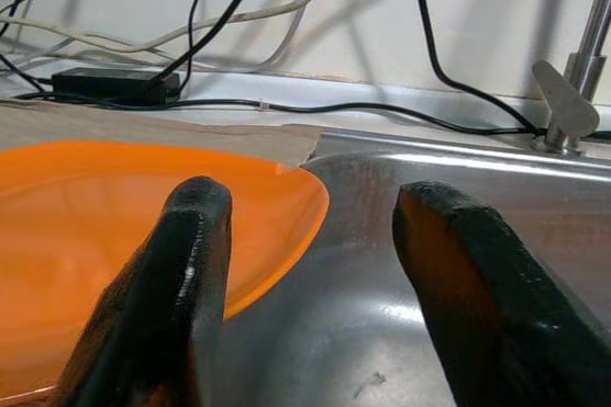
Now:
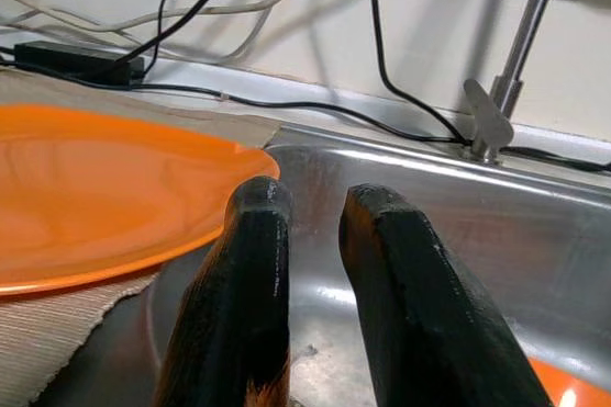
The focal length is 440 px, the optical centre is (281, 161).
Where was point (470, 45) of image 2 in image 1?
[535, 21]
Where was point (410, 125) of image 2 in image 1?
[470, 118]
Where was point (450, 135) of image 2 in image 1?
[518, 125]
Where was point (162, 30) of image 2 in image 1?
[193, 43]
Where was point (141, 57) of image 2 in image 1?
[175, 73]
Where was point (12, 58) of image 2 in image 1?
[51, 89]
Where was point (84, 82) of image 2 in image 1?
[120, 106]
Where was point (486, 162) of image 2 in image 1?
[565, 154]
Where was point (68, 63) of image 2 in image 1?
[104, 87]
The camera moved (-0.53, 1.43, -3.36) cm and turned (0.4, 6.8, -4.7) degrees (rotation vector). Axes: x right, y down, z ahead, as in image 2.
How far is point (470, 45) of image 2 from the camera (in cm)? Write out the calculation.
In image 1: (535, 21)
Lens distortion: small
Without the rotation = (535, 21) rotated by (-0.4, -6.8, 4.7) degrees = (479, 50)
Disparity in x = 479 - 470 = 9 px, too small to triangulate
Depth by eye ≈ 49.3 cm
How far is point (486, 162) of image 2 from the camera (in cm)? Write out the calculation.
In image 1: (565, 154)
Lens distortion: small
Without the rotation = (565, 154) rotated by (-0.4, -6.8, 4.7) degrees = (496, 177)
Disparity in y = 177 - 162 = 15 px
Pixels from centre = 177 - 161 = 16 px
Depth = (focal length * move down - pixels from centre * move ahead) / disparity = (440 * 1.43 - 16 * (-3.36)) / 15 = (629.2 - (-53.76)) / 15 = 682.96 / 15 = 45.5 cm
